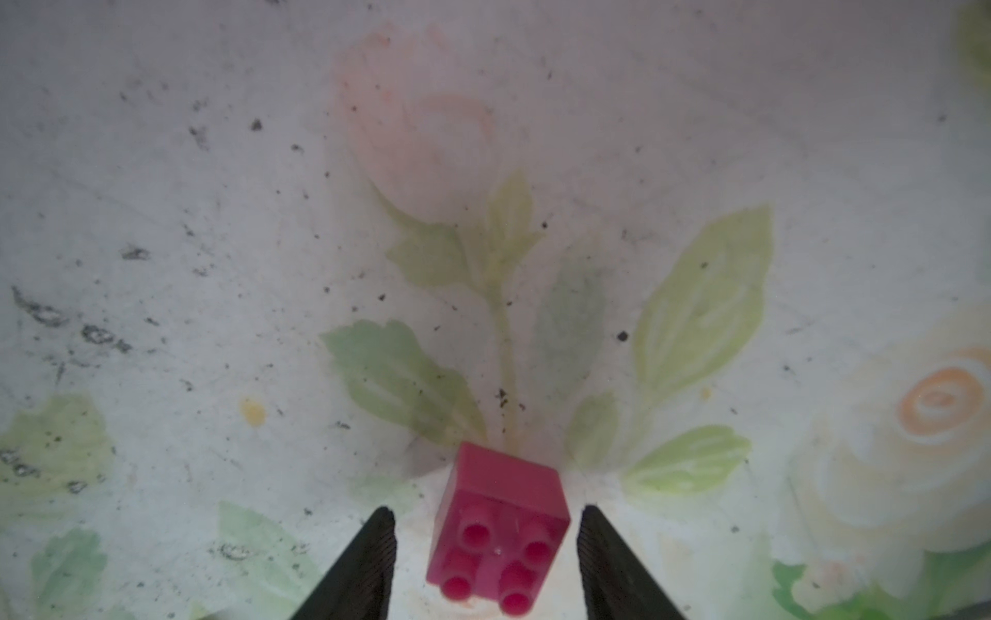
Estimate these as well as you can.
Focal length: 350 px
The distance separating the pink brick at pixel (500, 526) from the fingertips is 0.4 in.
